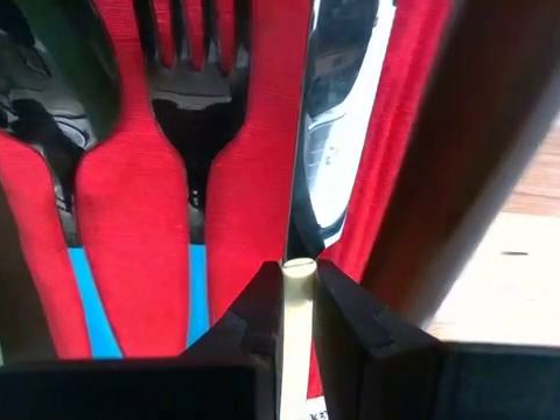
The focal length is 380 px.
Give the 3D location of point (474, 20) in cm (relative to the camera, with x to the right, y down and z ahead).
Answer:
(4.5, -4.4, 8.9)

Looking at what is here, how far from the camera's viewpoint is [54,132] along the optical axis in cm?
9.7

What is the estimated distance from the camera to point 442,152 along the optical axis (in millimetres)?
108

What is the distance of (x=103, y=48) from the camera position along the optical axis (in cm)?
8.5

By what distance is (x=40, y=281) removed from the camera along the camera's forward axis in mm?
133

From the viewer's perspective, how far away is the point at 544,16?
0.09 meters

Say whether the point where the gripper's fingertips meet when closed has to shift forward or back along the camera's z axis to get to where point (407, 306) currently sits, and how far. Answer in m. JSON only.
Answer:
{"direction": "forward", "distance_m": 0.031}

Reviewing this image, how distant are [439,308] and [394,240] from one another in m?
0.04

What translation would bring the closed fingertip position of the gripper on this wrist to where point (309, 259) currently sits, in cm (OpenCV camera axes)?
(0.4, -0.5, -0.6)

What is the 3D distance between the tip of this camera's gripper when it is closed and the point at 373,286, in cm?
4.3

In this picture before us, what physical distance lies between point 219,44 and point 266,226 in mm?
57

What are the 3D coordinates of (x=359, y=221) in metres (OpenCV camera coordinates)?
(0.025, 0.004, 0.122)

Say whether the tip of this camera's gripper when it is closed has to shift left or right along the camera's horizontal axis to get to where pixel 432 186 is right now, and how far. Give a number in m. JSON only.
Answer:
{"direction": "right", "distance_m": 0.041}

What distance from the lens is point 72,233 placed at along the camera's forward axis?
12.0 cm

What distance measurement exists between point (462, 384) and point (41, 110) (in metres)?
0.10

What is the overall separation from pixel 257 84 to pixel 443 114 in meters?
0.05

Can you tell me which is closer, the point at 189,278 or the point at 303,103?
the point at 303,103

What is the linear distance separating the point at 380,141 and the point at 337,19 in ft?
0.12

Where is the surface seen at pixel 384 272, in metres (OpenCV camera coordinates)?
(0.037, 0.022, 0.135)

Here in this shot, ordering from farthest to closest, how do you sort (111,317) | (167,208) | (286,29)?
(111,317) → (167,208) → (286,29)

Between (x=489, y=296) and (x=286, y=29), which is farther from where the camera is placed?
(x=489, y=296)

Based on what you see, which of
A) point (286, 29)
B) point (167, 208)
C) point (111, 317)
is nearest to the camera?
point (286, 29)

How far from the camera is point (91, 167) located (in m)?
0.11

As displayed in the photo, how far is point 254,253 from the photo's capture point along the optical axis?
0.420 ft

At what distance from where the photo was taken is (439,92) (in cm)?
9.9

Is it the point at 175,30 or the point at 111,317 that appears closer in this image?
the point at 175,30

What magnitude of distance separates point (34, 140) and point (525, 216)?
0.507 ft
